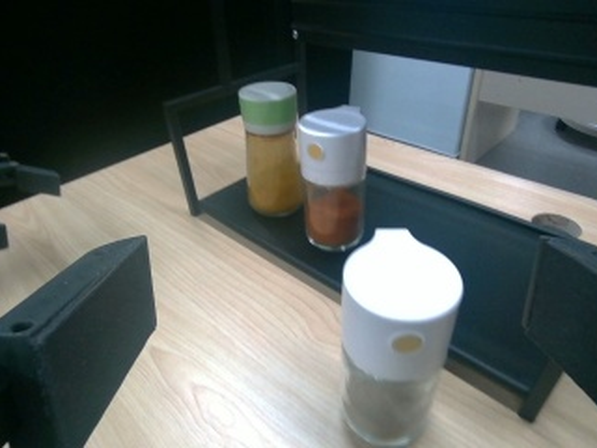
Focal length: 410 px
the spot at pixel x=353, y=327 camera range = 20.7 cm
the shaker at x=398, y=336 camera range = 19.2 cm
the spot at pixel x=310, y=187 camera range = 37.0 cm
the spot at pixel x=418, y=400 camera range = 23.1 cm
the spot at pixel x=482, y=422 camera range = 27.3 cm
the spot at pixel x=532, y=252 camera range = 40.0 cm
